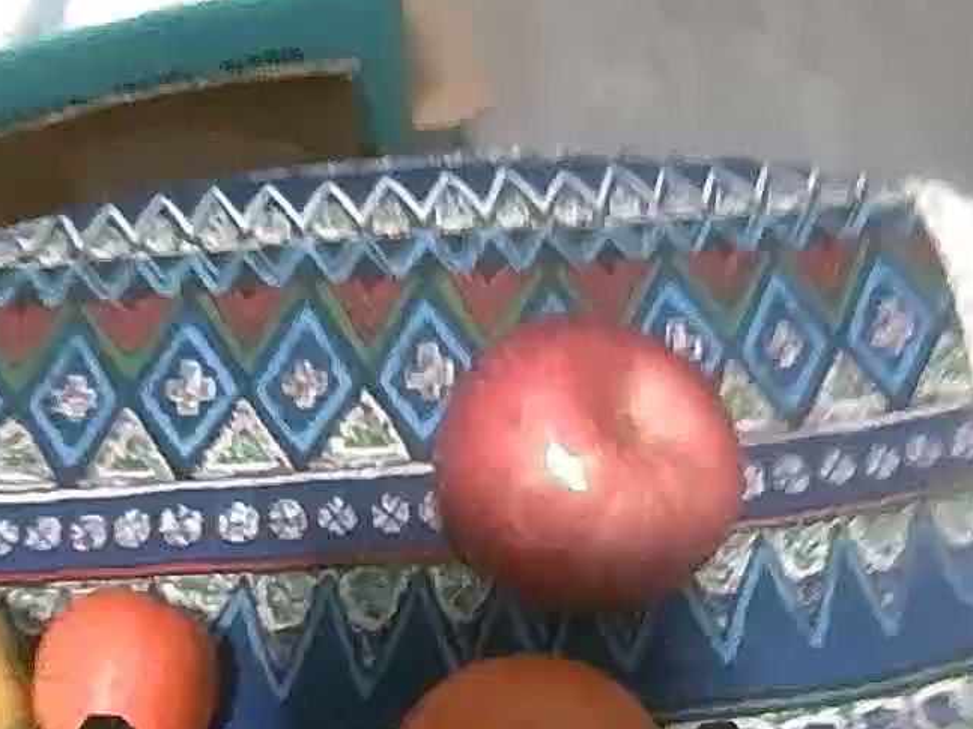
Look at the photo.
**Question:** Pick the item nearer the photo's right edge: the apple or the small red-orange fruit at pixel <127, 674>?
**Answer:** The apple.

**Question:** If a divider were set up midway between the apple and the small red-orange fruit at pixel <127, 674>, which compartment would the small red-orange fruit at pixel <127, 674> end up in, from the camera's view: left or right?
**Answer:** Left.

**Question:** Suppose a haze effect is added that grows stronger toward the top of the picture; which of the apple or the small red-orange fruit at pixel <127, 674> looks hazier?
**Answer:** The apple.

